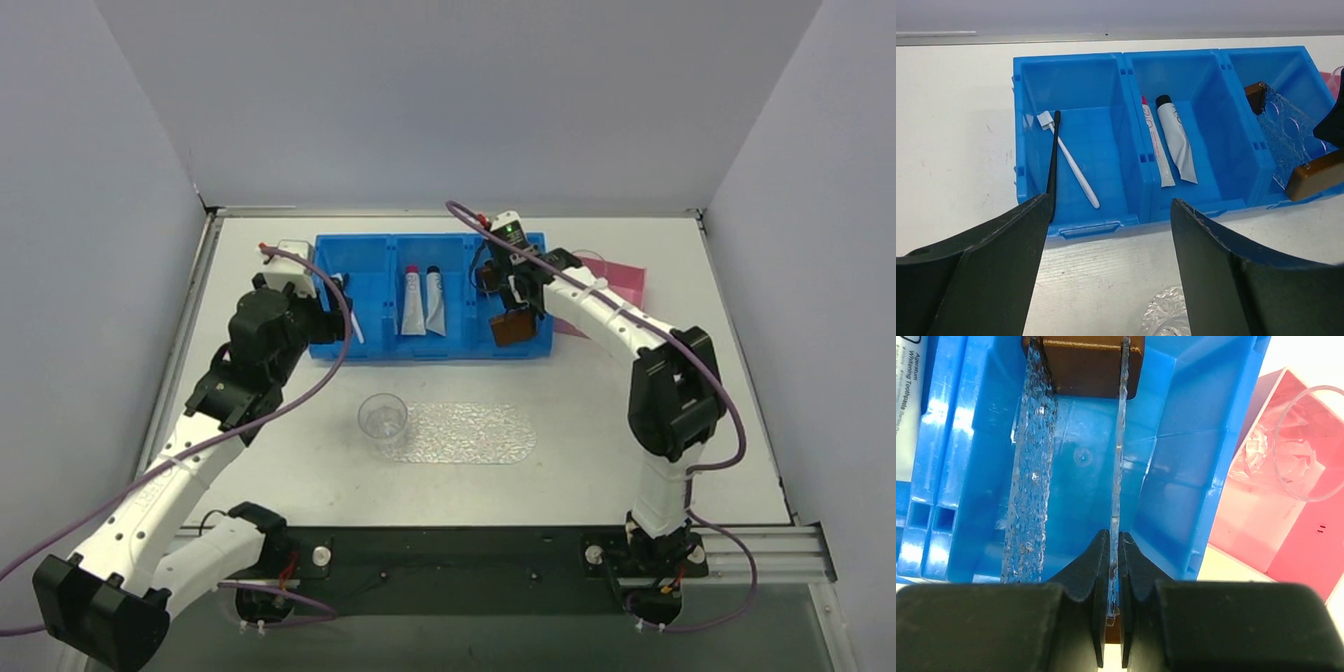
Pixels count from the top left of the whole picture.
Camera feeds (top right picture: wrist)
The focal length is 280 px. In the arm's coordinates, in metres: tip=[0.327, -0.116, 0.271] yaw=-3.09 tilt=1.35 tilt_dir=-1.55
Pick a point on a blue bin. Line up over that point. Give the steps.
Blue bin: at (1137, 164)
Where the gripper would land: (1093, 266)
Error right in the image ≈ 0.044 m
Error up in the image ≈ 0.103 m
Image right, in the arm's axes = (cos(yaw), sin(yaw)) = (cos(-3.09), sin(-3.09)) = (-0.999, -0.052)
Image up, in the arm's axes = (-sin(yaw), cos(yaw)) = (0.052, -0.999)
Move = error right × image right + error up × image up = 0.044 × (-0.999, -0.052) + 0.103 × (0.052, -0.999) = (-0.039, -0.105) m
Goal = tip + move = (0.327, -0.116) + (-0.039, -0.105) = (0.288, -0.221) m
Length of the move = √((-0.039)² + (-0.105)²) = 0.112 m
Lined up before moving (within 0.02 m)? 0.112 ≥ 0.02, so no
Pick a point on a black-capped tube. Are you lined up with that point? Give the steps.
Black-capped tube: at (1176, 136)
Where the gripper would land: (1093, 266)
Error right in the image ≈ 0.120 m
Error up in the image ≈ 0.194 m
Image right, in the arm's axes = (cos(yaw), sin(yaw)) = (cos(-3.09), sin(-3.09)) = (-0.999, -0.052)
Image up, in the arm's axes = (-sin(yaw), cos(yaw)) = (0.052, -0.999)
Move = error right × image right + error up × image up = 0.120 × (-0.999, -0.052) + 0.194 × (0.052, -0.999) = (-0.110, -0.200) m
Goal = tip + move = (0.327, -0.116) + (-0.110, -0.200) = (0.217, -0.316) m
Length of the move = √((-0.110)² + (-0.200)²) = 0.228 m
Lined up (within 0.02 m)? 0.228 ≥ 0.02, so no
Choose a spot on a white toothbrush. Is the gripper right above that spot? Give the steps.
White toothbrush: at (1074, 168)
Where the gripper would land: (1093, 266)
Error right in the image ≈ -0.035 m
Error up in the image ≈ 0.136 m
Image right, in the arm's axes = (cos(yaw), sin(yaw)) = (cos(-3.09), sin(-3.09)) = (-0.999, -0.052)
Image up, in the arm's axes = (-sin(yaw), cos(yaw)) = (0.052, -0.999)
Move = error right × image right + error up × image up = -0.035 × (-0.999, -0.052) + 0.136 × (0.052, -0.999) = (0.042, -0.134) m
Goal = tip + move = (0.327, -0.116) + (0.042, -0.134) = (0.369, -0.250) m
Length of the move = √(0.042² + (-0.134)²) = 0.140 m
Lined up (within 0.02 m)? 0.140 ≥ 0.02, so no
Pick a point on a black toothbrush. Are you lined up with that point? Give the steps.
Black toothbrush: at (1054, 150)
Where the gripper would land: (1093, 266)
Error right in the image ≈ -0.070 m
Error up in the image ≈ 0.163 m
Image right, in the arm's axes = (cos(yaw), sin(yaw)) = (cos(-3.09), sin(-3.09)) = (-0.999, -0.052)
Image up, in the arm's axes = (-sin(yaw), cos(yaw)) = (0.052, -0.999)
Move = error right × image right + error up × image up = -0.070 × (-0.999, -0.052) + 0.163 × (0.052, -0.999) = (0.078, -0.159) m
Goal = tip + move = (0.327, -0.116) + (0.078, -0.159) = (0.405, -0.275) m
Length of the move = √(0.078² + (-0.159)²) = 0.177 m
Lined up (within 0.02 m)? 0.177 ≥ 0.02, so no
